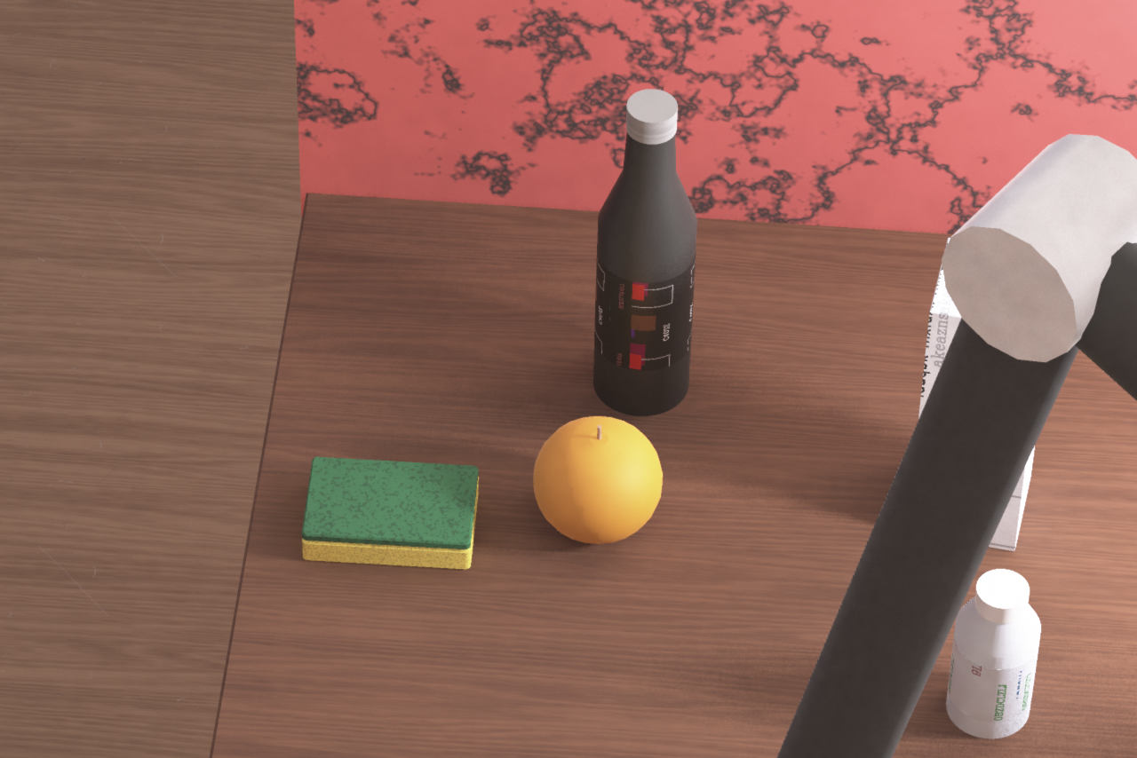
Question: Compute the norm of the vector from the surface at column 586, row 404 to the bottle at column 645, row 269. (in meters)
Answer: about 0.13 metres

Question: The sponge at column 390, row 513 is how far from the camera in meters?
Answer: about 2.70 metres

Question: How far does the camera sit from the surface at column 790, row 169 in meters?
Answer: about 2.95 metres

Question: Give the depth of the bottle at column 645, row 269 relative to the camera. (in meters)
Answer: about 2.70 metres

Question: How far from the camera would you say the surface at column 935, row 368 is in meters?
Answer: about 2.62 metres

